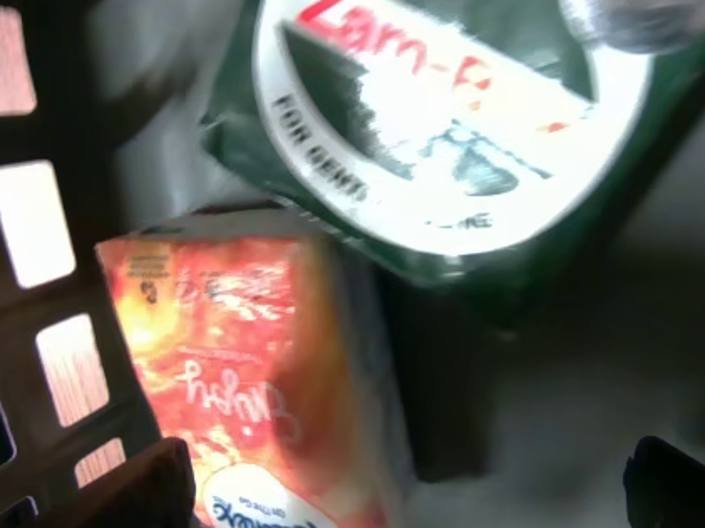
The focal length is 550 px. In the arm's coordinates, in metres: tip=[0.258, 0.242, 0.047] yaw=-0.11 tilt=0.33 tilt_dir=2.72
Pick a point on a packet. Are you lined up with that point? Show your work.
Packet: pixel (241, 295)
Going straight down, the gripper lands at: (441, 384)
Offset right in the picture ~ -0.030 m
Offset up in the picture ~ 0.028 m
Picture right, in the arm's axes = (cos(yaw), sin(yaw)) = (cos(-0.11), sin(-0.11)) = (0.994, -0.110)
Picture up, in the arm's axes = (-sin(yaw), cos(yaw)) = (0.110, 0.994)
Move = offset right * picture right + offset up * picture up = -0.030 * (0.994, -0.110) + 0.028 * (0.110, 0.994) = (-0.027, 0.031) m
Goal = tip + move = (0.258, 0.242) + (-0.027, 0.031) = (0.231, 0.273) m
Distance to move = sqrt((-0.027)**2 + 0.031**2) = 0.041 m
Lined up (within 0.02 m)? 0.041 >= 0.02, so no
